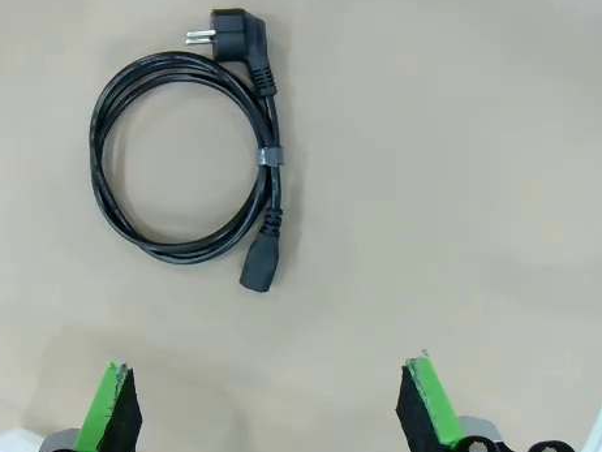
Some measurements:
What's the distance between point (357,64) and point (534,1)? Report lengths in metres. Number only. 0.142
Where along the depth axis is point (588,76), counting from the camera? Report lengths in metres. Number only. 0.287
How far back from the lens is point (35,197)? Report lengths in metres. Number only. 0.360
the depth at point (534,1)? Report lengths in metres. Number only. 0.284
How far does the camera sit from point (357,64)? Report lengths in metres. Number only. 0.310
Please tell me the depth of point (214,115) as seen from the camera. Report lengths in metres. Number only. 0.329
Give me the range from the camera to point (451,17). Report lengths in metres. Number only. 0.296
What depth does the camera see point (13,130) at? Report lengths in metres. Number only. 0.354
